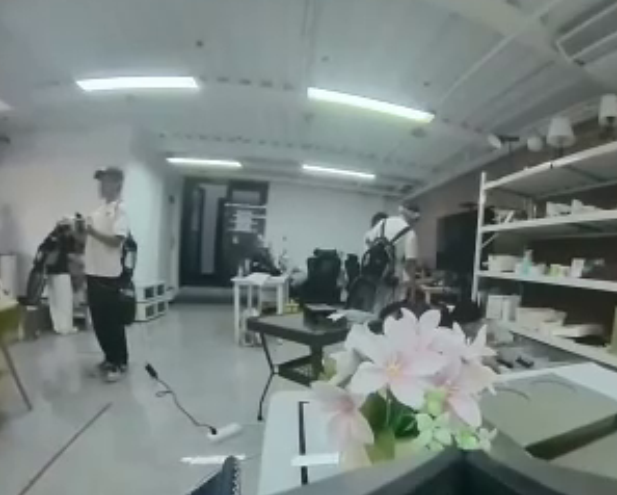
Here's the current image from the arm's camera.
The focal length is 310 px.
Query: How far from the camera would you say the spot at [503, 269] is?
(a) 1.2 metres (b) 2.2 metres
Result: (b) 2.2 metres
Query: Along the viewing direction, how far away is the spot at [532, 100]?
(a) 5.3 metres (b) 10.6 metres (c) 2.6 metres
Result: (c) 2.6 metres
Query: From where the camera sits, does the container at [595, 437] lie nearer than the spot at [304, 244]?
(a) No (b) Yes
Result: (b) Yes
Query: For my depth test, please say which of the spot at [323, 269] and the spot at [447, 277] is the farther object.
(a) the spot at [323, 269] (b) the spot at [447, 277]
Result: (a) the spot at [323, 269]
